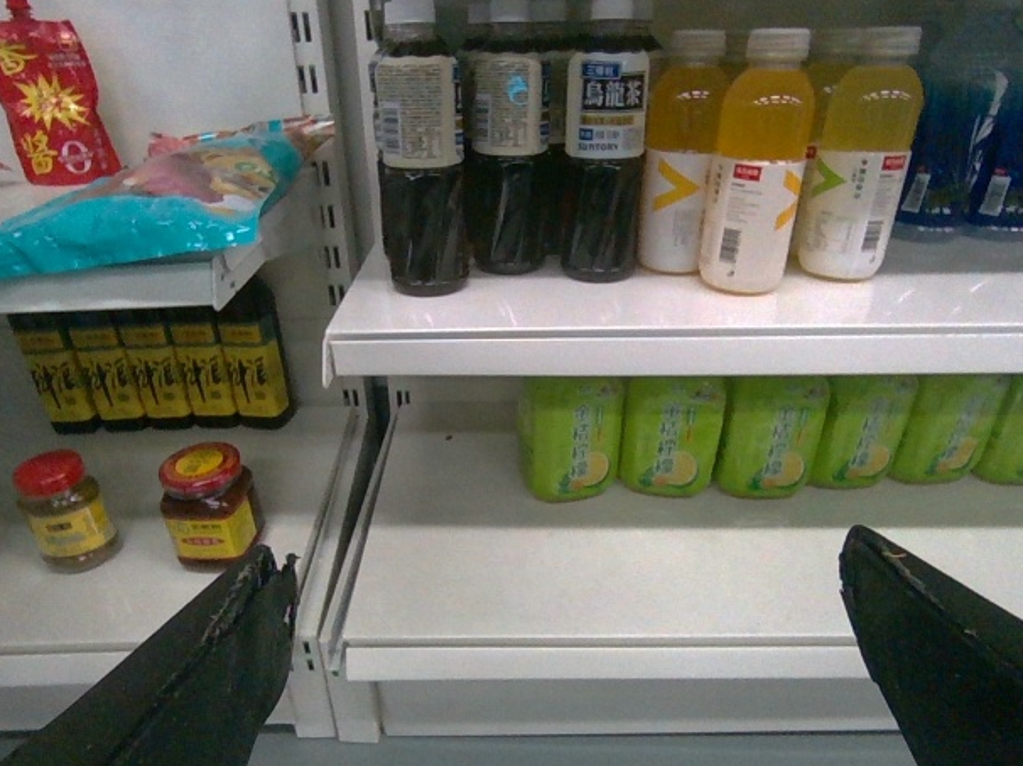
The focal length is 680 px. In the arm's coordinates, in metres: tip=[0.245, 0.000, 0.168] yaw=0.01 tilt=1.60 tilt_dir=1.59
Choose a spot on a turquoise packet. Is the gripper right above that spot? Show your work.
Turquoise packet: pixel (122, 208)
Spot straight below the gripper: below the image
Offset right in the image ~ -0.245 m
Offset up in the image ~ 0.364 m
Image right, in the arm's axes = (cos(yaw), sin(yaw)) = (cos(0.01), sin(0.01)) = (1.000, 0.010)
Image up, in the arm's axes = (-sin(yaw), cos(yaw)) = (-0.010, 1.000)
Move = offset right * image right + offset up * image up = -0.245 * (1.000, 0.010) + 0.364 * (-0.010, 1.000) = (-0.249, 0.362) m
Target = tip + move = (0.245, 0.000) + (-0.249, 0.362) = (-0.004, 0.362) m
Distance to move = sqrt((-0.249)**2 + 0.362**2) = 0.439 m
Lined up (within 0.02 m)? 0.439 >= 0.02, so no
